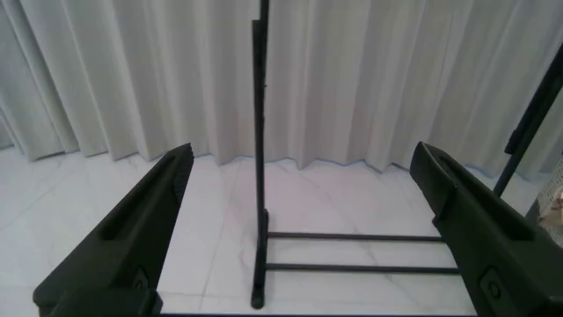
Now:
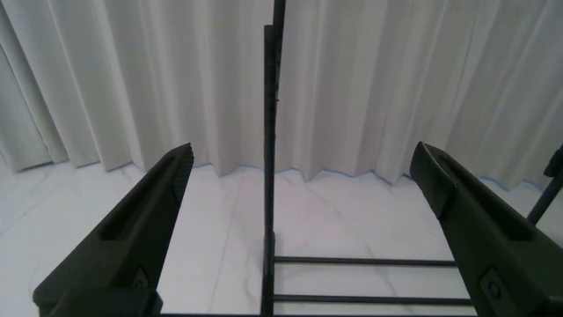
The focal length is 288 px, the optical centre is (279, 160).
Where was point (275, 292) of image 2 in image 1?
[268, 262]
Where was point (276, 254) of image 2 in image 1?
[270, 230]
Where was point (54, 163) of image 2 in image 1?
[65, 153]
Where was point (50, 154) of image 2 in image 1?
[62, 144]
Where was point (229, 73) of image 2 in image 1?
[227, 68]
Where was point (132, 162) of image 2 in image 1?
[137, 152]
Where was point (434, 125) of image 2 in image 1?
[418, 115]
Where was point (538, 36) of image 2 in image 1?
[510, 31]
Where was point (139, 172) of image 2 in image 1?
[144, 161]
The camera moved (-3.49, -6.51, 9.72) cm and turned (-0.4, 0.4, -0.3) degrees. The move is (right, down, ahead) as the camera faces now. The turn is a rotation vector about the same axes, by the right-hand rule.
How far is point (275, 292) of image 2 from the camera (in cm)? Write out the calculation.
Match in image 1: (268, 262)
Lens distortion: small
Without the rotation = (268, 262) rotated by (0.4, -0.4, 0.3) degrees = (265, 260)
Disparity in y = 260 − 292 = -32 px
Pixels from centre = 260 − 160 = 100 px
Depth = (focal length × move down − pixels from centre × move ahead) / disparity = (288 × (-6.51) − 100 × 9.72) / (-32) = (-1874.88 − 972) / (-32) = -2846.88 / (-32) = 89.0 cm
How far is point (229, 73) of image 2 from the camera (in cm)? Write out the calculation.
Match in image 1: (227, 68)
Lens distortion: small
Without the rotation = (227, 68) rotated by (0.4, -0.4, 0.3) degrees = (225, 65)
Disparity in y = 65 − 73 = -8 px, too small to triangulate
Estimated depth ≈ 120.3 cm
